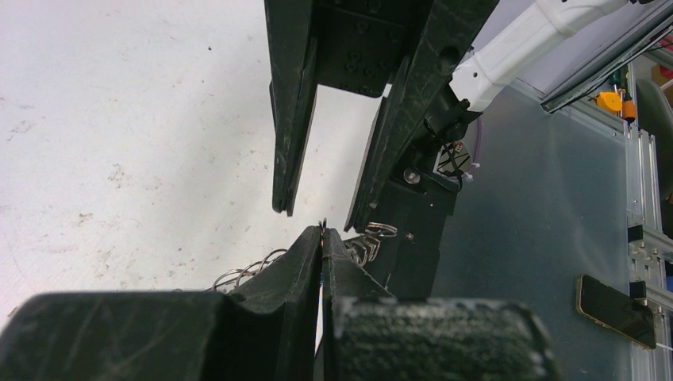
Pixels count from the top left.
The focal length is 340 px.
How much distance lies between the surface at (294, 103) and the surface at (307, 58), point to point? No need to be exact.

About 18 mm, straight-line.

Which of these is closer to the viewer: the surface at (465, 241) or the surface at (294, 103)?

The surface at (294, 103), I think.

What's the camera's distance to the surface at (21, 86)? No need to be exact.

About 489 mm from the camera.

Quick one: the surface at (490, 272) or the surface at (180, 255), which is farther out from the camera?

The surface at (490, 272) is further away.

